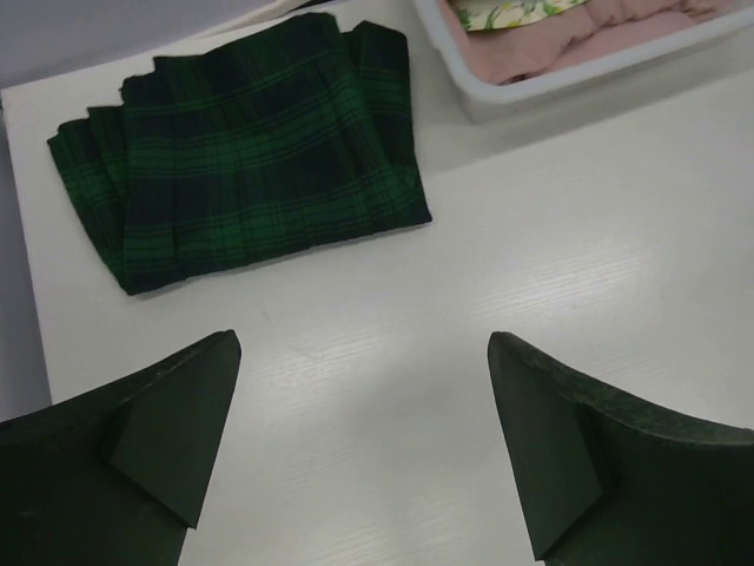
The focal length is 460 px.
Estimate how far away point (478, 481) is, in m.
0.395
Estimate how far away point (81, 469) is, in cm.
7.3
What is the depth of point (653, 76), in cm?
46.1
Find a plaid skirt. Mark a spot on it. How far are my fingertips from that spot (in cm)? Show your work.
Where the fingertips would meet: pixel (362, 340), depth ≈ 14.9 cm
Plaid skirt: pixel (253, 147), depth ≈ 40.7 cm
Ahead = object depth − fingertip depth = 40.7 − 14.9 = 25.8 cm
Right of the fingertips ≈ -10.6 cm
Down from the fingertips ≈ -14.2 cm
Total distance = √(ahead² + right² + down²) = √(25.8² + (-10.6)² + (-14.2)²) = 31.3 cm
